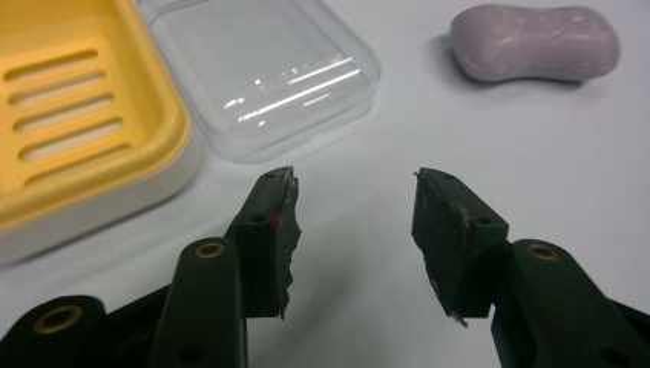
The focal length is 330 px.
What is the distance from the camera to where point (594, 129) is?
190 mm

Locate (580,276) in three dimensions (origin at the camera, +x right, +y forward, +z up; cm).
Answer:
(4.8, 6.2, -1.7)

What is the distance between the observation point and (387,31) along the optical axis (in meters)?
0.217

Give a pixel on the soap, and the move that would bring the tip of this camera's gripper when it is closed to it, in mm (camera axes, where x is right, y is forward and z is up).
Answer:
[535, 43], offset (105, 66, 84)

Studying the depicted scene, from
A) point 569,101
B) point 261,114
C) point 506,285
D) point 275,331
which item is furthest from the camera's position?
point 569,101

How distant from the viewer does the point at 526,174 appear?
0.170 metres

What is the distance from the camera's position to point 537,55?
0.597ft

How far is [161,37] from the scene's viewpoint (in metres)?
0.196

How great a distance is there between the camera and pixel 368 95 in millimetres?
187

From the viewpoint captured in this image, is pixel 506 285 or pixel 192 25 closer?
pixel 506 285

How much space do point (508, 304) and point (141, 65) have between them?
154mm

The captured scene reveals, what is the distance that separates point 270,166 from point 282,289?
0.290 ft

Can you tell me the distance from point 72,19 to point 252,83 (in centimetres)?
9.7

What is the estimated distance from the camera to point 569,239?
0.154 m

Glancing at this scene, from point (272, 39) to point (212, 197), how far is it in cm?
11.0

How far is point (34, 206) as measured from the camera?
10.6 cm

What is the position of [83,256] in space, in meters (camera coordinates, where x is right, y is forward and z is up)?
(-0.097, 0.132, -0.029)

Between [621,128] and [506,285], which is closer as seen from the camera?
[506,285]
